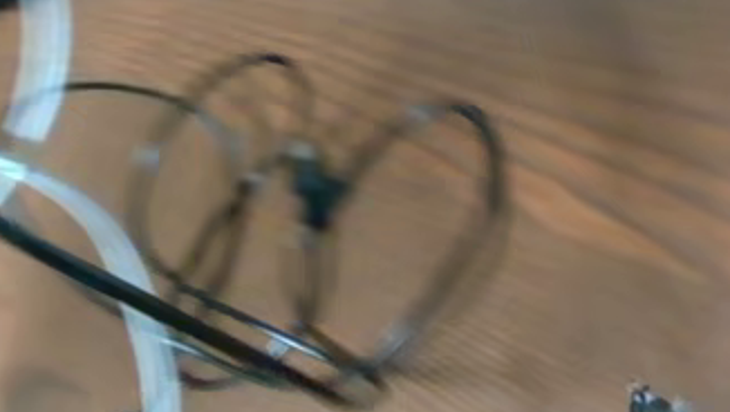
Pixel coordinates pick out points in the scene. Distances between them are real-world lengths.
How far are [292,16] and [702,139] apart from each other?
282 millimetres

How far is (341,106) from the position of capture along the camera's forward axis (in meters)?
0.394

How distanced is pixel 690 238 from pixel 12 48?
0.751 m

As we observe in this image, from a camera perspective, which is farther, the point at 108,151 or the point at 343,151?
the point at 108,151

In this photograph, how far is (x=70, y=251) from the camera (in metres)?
0.507

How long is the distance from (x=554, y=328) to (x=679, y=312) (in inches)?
1.73

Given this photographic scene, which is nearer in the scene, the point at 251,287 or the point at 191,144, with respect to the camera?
the point at 251,287

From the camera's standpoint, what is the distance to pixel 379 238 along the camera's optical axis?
335mm

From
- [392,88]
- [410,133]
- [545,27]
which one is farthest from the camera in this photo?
[392,88]

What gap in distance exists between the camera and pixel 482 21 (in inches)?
14.07

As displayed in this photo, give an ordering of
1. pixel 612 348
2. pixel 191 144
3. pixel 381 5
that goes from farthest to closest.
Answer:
pixel 191 144 > pixel 381 5 > pixel 612 348

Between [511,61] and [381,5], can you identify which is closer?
[511,61]

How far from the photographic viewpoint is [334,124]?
392 mm

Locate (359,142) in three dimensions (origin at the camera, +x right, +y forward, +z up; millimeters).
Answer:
(-3, 374, 33)

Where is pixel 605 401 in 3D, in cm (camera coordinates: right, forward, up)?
(8.0, 24.0, -6.5)

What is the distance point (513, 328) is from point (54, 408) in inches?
11.85

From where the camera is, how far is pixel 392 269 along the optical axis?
32.2cm

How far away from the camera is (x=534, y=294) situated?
273 mm

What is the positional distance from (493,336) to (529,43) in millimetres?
139

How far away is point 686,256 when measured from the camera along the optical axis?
9.65 inches

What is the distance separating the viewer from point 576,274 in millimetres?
267

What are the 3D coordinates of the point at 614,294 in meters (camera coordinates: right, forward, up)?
(0.088, 0.254, -0.031)

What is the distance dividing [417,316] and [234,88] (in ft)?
0.766
